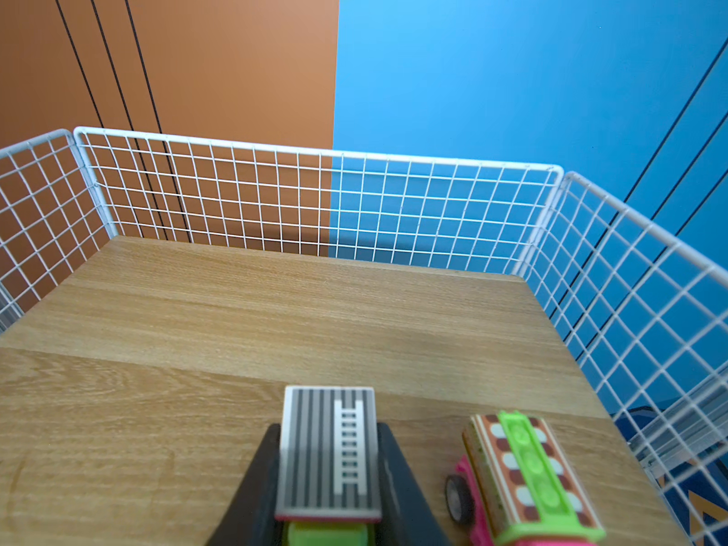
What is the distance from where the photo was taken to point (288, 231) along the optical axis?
401 mm

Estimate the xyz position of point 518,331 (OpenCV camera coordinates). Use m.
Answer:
(0.084, 0.030, 0.183)

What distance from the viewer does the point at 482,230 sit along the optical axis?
1.273 feet

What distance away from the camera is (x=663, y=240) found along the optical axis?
135 mm

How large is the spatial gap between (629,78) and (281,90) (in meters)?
0.317

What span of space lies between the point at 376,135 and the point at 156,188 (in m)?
0.292

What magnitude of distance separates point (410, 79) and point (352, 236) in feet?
0.579

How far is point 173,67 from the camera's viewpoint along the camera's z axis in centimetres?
28.8

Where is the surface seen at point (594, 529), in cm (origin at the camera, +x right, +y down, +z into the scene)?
(5.6, 5.9, 8.5)

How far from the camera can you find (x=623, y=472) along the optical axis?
0.435 feet

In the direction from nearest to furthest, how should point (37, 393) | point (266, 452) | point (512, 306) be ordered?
1. point (266, 452)
2. point (37, 393)
3. point (512, 306)

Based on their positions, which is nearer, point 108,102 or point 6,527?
point 6,527

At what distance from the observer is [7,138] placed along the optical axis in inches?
13.12

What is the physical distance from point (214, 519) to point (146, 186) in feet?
1.333

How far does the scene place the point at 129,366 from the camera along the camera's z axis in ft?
0.427

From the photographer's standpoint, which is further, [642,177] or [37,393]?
[642,177]

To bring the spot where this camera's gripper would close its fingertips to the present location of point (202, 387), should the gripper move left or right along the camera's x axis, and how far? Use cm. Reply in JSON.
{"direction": "left", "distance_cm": 5.9}

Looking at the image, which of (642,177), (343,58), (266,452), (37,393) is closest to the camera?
(266,452)

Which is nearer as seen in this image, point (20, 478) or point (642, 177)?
point (20, 478)

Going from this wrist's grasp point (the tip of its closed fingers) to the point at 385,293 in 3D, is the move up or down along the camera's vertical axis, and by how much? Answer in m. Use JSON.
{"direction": "up", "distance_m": 0.036}

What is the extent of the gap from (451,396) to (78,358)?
17.2cm

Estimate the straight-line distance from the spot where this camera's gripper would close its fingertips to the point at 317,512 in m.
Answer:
0.023

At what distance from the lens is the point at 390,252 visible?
413mm

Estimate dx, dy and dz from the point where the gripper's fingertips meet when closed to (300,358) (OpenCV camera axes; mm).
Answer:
(-19, -9, 52)

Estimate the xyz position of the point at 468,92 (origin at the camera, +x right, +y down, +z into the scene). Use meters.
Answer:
(0.098, -0.162, 0.302)

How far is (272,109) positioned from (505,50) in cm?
22.4

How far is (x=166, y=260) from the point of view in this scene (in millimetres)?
187
